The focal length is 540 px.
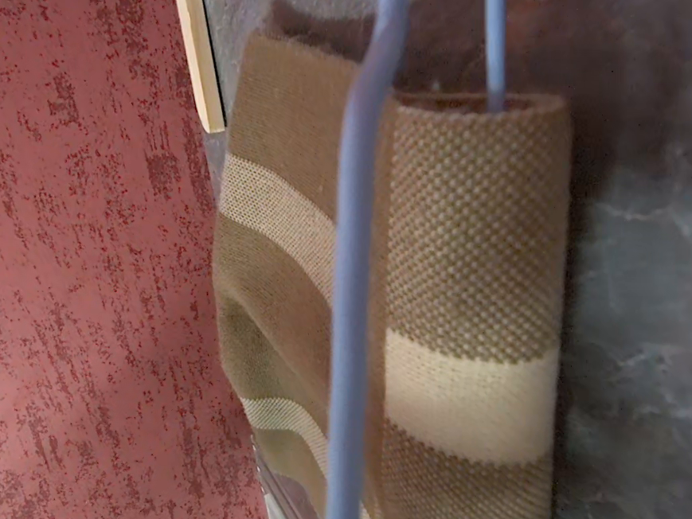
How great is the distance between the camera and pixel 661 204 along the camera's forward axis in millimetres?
122

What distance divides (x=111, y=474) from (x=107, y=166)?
317mm

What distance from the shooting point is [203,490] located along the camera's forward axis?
0.629 metres

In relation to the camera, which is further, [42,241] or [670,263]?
[42,241]

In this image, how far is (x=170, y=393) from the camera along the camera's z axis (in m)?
0.589

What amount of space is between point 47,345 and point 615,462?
53.1cm

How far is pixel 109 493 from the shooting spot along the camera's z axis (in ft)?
1.884

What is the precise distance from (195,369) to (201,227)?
0.501 feet

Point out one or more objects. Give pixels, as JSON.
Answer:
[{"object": "scarf", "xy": [468, 336]}]

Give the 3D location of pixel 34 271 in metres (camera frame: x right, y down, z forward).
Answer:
(-0.304, 0.012, 0.504)

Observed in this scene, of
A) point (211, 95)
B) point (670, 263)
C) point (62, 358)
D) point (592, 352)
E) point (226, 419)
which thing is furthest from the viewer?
point (226, 419)

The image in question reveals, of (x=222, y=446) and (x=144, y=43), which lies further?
(x=222, y=446)

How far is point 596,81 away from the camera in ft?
0.427

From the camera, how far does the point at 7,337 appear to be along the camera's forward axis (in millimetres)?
502

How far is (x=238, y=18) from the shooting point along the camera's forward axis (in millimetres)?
336

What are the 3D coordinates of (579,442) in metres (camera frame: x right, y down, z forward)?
(0.067, 0.050, 0.156)

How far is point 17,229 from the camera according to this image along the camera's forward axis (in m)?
0.492

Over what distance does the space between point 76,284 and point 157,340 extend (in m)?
0.099
